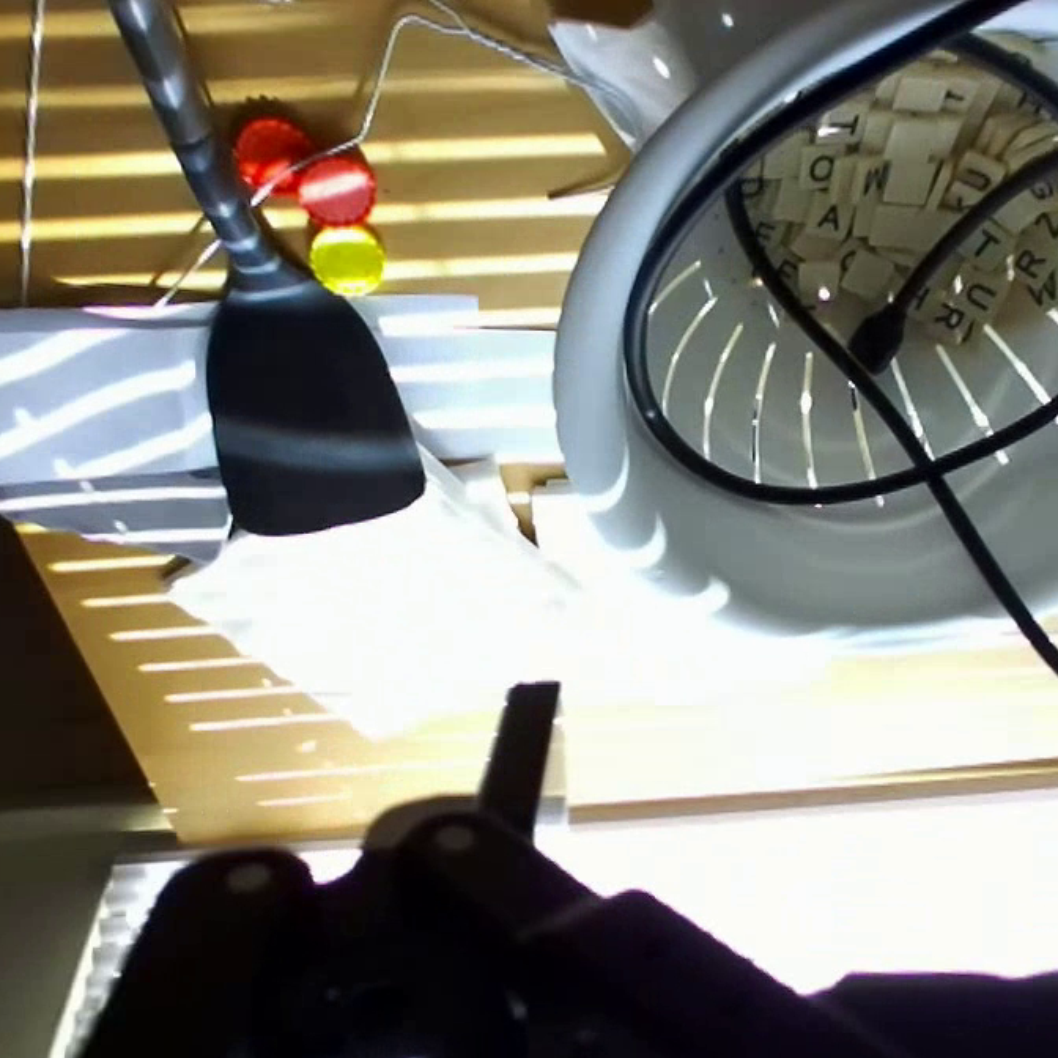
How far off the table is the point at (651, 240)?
5.9 in
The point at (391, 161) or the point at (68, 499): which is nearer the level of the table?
the point at (391, 161)
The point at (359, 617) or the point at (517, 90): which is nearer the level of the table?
the point at (517, 90)
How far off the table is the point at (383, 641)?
0.8 in
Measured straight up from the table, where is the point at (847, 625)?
6.1 in
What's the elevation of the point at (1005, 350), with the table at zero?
1.6 in
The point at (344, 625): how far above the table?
0.8 in
